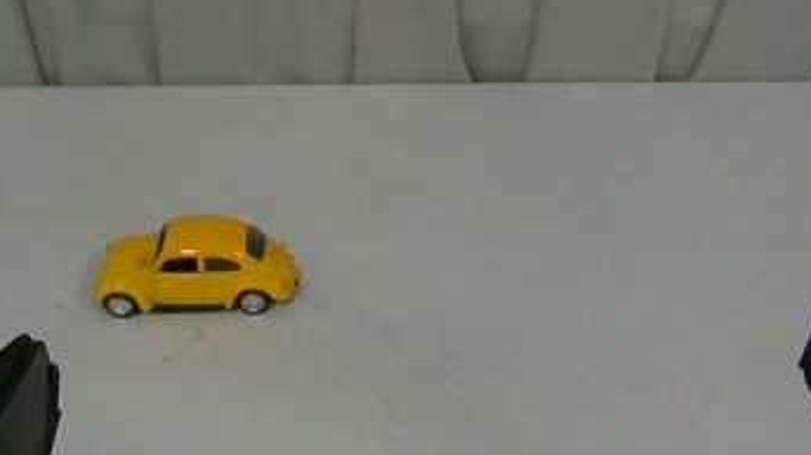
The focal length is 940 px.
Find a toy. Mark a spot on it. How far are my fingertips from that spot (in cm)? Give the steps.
Where the fingertips would meet: pixel (388, 342), depth ≈ 10.0 cm
Toy: pixel (206, 260), depth ≈ 45.0 cm
Forward = object depth - fingertip depth = 45.0 - 10.0 = 35.0 cm
Right of the fingertips ≈ -6.0 cm
Down from the fingertips ≈ 3.9 cm
Distance = sqrt(forward^2 + right^2 + down^2) = sqrt(35.0^2 + (-6.0)^2 + 3.9^2) = 35.7 cm
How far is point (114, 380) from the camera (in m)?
0.453
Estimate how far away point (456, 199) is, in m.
0.584
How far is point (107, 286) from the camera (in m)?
0.459
